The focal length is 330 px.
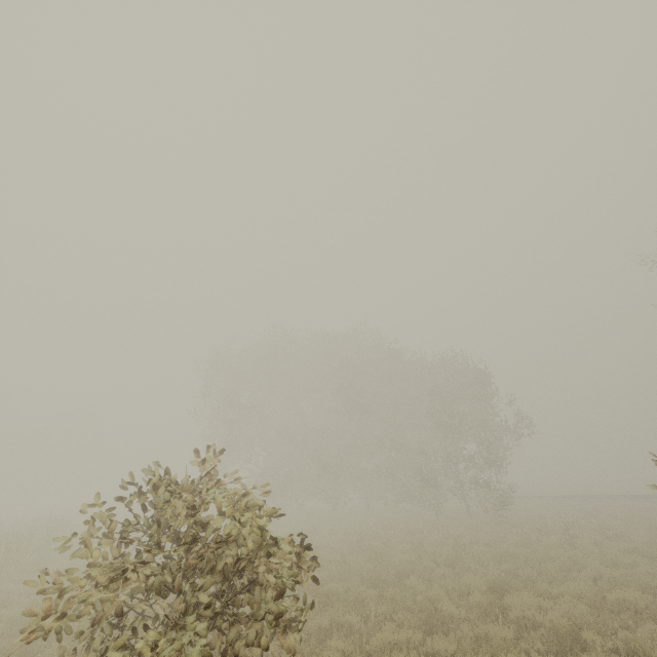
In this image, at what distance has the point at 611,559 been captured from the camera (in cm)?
1138

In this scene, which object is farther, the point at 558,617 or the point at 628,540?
the point at 628,540

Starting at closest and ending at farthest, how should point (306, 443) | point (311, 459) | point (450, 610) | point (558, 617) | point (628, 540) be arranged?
point (558, 617), point (450, 610), point (628, 540), point (311, 459), point (306, 443)

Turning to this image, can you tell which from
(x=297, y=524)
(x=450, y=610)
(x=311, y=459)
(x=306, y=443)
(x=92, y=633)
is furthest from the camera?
(x=306, y=443)

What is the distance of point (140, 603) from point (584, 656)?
7.88 m

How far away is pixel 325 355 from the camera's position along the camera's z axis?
34438mm

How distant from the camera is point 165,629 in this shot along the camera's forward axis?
3.96 m

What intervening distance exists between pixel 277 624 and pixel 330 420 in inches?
1091

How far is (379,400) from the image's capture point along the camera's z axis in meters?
27.8

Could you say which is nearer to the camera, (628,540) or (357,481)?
(628,540)

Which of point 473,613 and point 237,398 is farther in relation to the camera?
point 237,398

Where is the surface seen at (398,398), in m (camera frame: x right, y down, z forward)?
(6.15, 6.15, 28.75)

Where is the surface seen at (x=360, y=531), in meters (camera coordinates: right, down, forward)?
(1.97, 12.36, 20.03)

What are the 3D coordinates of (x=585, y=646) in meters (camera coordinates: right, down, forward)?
(5.28, 6.53, 6.75)

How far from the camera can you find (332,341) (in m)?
31.1

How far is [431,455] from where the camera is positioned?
77.9 feet

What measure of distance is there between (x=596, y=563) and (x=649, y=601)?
2963mm

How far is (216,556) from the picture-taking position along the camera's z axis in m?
4.29

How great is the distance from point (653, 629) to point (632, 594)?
116cm

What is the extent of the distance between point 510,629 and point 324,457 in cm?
1952

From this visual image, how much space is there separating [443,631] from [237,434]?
23.1m

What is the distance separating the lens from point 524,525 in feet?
56.3
